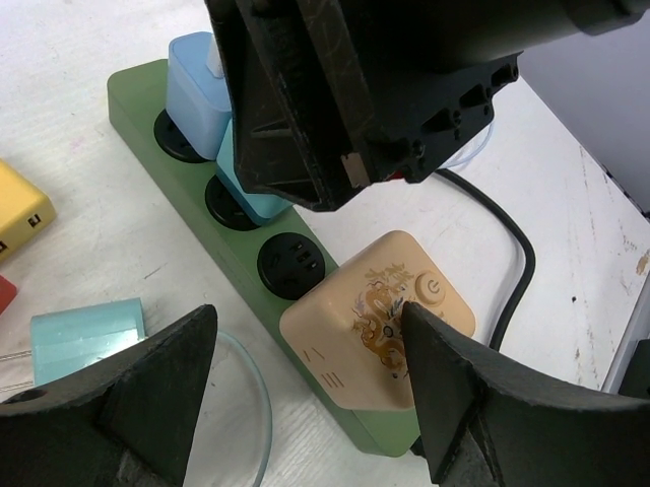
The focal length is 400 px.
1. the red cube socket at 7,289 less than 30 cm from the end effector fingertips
yep
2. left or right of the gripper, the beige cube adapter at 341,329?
The answer is right.
